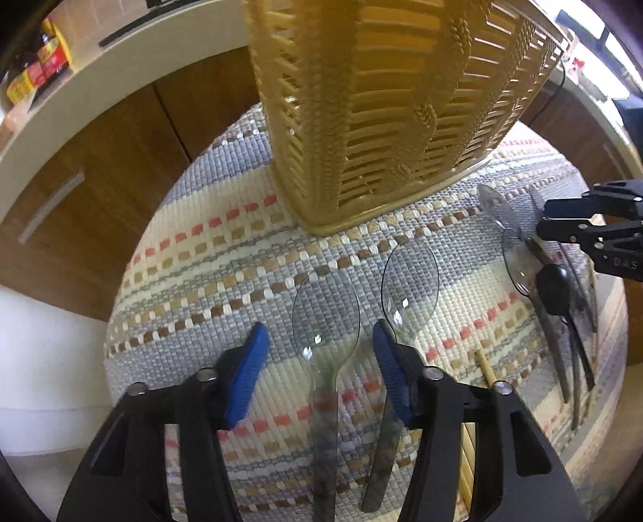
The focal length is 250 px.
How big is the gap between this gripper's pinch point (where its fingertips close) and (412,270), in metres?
0.06

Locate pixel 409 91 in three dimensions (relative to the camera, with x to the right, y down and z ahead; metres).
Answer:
(0.028, -0.056, 0.061)

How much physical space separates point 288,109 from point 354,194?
0.186ft

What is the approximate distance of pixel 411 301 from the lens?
0.429 ft

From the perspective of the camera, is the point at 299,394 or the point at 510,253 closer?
the point at 299,394

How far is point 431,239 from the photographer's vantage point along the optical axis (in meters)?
0.14

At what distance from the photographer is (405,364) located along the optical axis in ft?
0.27

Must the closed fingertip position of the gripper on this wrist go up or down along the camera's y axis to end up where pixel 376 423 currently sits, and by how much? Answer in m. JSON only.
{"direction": "down", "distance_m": 0.049}

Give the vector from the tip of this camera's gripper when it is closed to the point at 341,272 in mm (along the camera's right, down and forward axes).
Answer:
(11, -31, 4)

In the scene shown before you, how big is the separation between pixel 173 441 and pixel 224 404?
3.65 inches

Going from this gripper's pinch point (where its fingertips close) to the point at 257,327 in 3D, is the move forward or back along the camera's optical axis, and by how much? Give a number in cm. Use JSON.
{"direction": "back", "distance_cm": 1.8}

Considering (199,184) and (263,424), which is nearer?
(263,424)

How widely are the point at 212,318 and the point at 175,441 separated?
85 millimetres

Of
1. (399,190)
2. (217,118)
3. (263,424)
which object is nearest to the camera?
(263,424)

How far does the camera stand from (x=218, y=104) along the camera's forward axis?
175mm

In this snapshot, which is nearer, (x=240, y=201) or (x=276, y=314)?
(x=276, y=314)

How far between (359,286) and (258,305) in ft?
0.18

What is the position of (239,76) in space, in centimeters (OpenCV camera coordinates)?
(-7.1, -16.3, 15.6)

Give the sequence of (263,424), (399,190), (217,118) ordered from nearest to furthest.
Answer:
(263,424) → (399,190) → (217,118)

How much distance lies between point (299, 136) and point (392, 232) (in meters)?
0.09

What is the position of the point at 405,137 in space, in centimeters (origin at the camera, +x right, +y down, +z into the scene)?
(3.4, -5.2, 8.5)

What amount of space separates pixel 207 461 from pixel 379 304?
11.0 cm

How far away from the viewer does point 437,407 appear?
5.8 centimetres

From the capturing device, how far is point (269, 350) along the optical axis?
0.398 feet

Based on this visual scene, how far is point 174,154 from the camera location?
20.0cm

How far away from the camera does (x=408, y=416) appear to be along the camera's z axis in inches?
2.50

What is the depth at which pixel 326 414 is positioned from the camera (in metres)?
0.11
